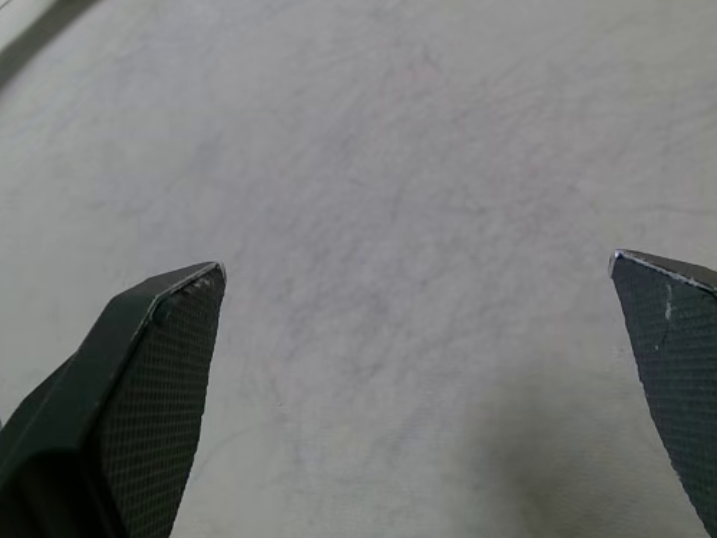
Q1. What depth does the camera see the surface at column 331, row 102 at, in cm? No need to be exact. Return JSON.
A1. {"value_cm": 19}

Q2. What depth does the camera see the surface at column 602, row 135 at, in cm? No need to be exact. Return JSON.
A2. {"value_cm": 14}

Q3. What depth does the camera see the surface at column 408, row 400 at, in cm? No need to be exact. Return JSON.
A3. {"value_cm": 13}

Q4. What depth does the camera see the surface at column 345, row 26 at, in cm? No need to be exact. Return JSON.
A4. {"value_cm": 21}

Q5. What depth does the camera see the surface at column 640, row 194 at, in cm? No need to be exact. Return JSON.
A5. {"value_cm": 13}

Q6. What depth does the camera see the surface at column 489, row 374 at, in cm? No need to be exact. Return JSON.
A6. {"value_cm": 12}

